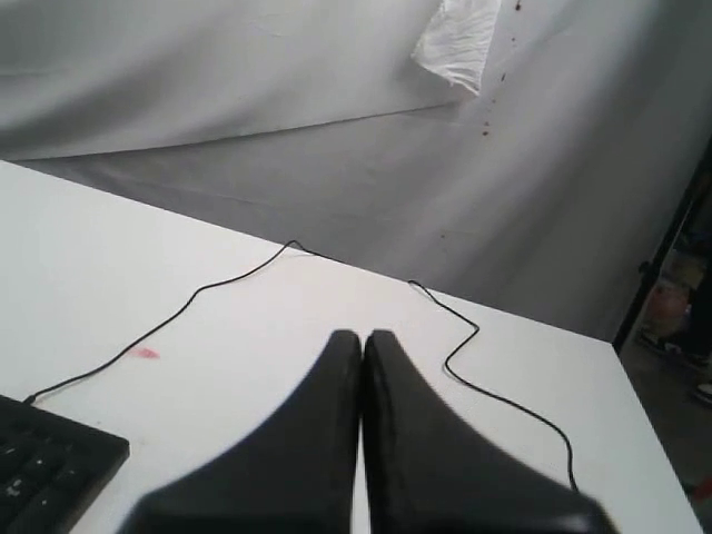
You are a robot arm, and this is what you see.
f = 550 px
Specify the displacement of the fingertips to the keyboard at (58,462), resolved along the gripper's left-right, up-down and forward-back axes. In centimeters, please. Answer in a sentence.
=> In gripper coordinates, the offset from the fingertips to the keyboard at (58,462) is 17 centimetres left, 16 centimetres down and 16 centimetres forward.
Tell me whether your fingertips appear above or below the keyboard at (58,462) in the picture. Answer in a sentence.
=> The fingertips appear above the keyboard at (58,462) in the picture.
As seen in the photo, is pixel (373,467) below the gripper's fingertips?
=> Yes.
